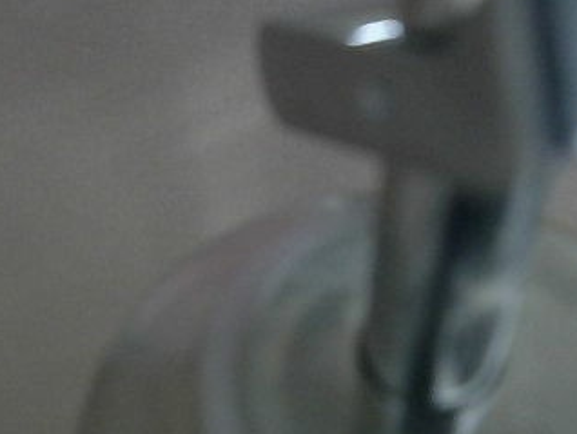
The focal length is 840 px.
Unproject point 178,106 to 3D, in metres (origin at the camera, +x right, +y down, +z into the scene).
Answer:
(-0.033, -0.033, 0.255)

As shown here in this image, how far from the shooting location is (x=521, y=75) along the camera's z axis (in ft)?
0.332

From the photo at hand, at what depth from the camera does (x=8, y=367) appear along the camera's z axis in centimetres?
25.9

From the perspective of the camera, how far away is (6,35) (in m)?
0.228

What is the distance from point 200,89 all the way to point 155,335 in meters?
0.113

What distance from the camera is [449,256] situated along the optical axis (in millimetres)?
118

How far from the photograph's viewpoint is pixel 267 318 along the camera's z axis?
13.4 cm

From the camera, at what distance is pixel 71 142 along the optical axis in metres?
0.245

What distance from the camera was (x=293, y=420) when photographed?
0.413ft

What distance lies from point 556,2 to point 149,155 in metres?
0.176

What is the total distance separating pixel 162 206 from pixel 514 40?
0.585 ft

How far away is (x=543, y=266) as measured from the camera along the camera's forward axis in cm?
14.8

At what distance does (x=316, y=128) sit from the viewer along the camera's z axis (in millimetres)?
178

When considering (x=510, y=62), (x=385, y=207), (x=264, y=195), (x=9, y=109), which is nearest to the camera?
(x=510, y=62)

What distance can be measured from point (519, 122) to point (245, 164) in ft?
0.561

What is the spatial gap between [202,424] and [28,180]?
137 millimetres

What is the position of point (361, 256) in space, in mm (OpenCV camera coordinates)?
(12, 7, 137)

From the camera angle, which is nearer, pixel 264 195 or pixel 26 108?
pixel 26 108

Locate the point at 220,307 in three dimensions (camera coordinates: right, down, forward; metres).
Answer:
(-0.012, 0.016, 0.143)

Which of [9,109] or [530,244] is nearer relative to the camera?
[530,244]

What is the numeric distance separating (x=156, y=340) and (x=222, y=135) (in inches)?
4.59

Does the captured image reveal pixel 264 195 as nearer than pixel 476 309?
No

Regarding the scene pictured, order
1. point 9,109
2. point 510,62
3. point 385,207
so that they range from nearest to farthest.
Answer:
point 510,62 < point 385,207 < point 9,109
